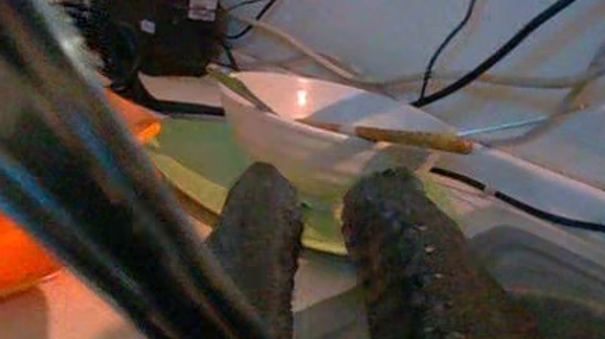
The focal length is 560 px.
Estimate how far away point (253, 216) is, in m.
0.08
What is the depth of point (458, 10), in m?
0.47
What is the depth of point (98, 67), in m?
0.55
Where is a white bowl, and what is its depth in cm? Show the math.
Position in the image: (322, 161)
Endpoints: (226, 117), (420, 165)
Span in the image = sqrt((420 - 226)^2 + (165 - 117)^2) = 200 px
Real span: about 11.8 cm
Distance = focal length * real span / span in the image = 560 * 11.8 / 200 = 33.0 cm
